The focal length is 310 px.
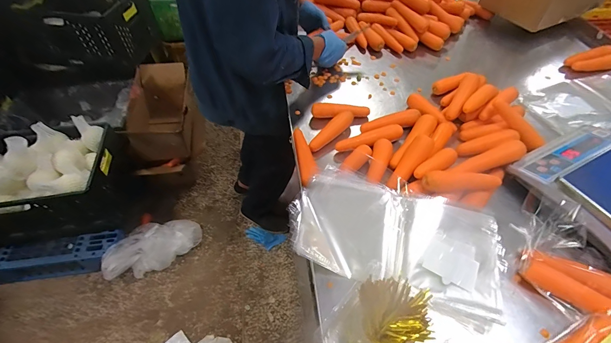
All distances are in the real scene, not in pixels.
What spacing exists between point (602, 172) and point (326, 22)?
827 millimetres

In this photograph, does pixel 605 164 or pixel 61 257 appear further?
pixel 61 257

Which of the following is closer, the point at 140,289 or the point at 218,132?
the point at 140,289

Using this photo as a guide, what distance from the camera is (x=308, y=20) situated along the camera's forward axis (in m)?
1.051

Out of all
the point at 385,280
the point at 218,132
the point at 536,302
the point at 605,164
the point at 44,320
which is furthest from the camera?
the point at 218,132

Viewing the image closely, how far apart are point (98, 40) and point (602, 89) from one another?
6.479ft

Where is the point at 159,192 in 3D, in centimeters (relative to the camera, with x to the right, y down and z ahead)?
(-73.6, 10.5, 155.5)

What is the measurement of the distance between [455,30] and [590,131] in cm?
57.0

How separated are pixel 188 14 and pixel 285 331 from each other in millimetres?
1201

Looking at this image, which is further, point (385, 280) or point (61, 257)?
point (61, 257)

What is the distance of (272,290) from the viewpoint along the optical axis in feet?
4.532

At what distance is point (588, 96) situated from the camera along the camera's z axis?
93.3 cm

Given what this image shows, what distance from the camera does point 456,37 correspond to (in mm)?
1146

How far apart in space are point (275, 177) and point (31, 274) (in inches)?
44.60

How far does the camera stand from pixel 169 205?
1618 millimetres

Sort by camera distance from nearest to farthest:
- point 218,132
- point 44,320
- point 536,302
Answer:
point 536,302 < point 44,320 < point 218,132

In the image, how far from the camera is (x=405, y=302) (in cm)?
48.7

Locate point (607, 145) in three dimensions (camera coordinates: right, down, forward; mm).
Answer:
(676, -58, 690)

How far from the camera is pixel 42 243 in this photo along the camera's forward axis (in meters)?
1.261

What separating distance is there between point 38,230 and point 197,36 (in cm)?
108.5

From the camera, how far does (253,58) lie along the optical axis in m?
0.716

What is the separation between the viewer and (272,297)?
1365 millimetres

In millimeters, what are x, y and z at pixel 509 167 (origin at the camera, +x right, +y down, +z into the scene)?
(468, -9, 705)
